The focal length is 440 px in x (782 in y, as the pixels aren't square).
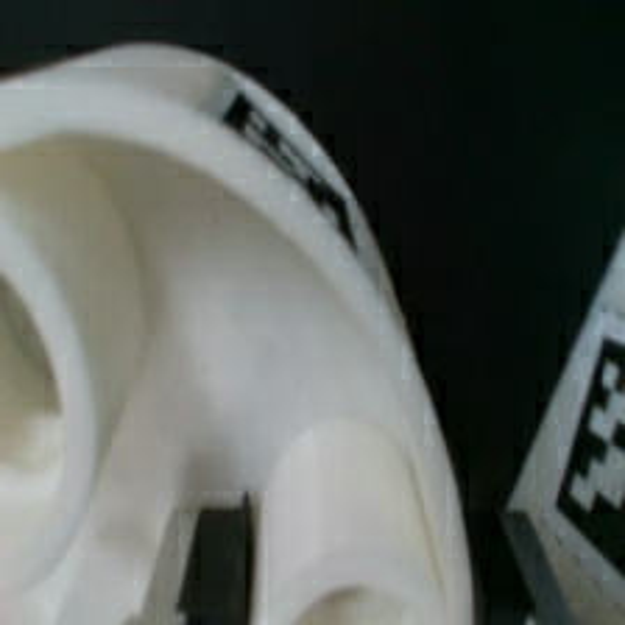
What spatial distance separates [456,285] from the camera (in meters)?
0.087

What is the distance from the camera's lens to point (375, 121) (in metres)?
0.080

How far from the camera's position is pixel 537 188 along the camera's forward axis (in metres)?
0.083

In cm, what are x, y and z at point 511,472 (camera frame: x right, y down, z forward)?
(4.2, 2.0, 9.6)

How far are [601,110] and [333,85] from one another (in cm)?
4.9

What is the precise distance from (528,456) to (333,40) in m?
0.064

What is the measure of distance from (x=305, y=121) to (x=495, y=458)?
0.057 meters

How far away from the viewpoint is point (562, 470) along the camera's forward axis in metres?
0.096

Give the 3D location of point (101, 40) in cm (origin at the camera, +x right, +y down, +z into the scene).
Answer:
(-3.7, -2.6, 7.6)

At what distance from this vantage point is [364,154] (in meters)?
0.081

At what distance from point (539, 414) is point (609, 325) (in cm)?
1.7

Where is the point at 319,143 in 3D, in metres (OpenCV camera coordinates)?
(0.000, -0.017, 0.080)

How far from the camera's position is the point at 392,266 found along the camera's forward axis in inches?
3.38

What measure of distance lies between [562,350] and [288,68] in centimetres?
6.3

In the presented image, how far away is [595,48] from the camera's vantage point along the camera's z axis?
0.255 ft

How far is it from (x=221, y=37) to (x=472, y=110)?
0.148 ft

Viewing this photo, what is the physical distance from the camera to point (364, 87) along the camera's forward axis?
0.079 m

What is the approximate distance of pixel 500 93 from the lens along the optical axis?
0.260 ft
